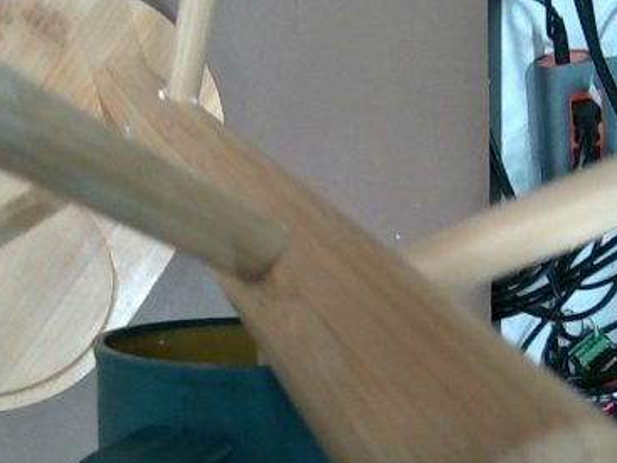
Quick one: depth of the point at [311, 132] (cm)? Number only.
35.4
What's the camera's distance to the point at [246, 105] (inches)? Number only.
13.2
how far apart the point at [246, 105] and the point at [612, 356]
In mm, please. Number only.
356
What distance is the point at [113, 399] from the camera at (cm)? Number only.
11.4
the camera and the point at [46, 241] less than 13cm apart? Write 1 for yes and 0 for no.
0
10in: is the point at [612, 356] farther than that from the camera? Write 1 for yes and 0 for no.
1
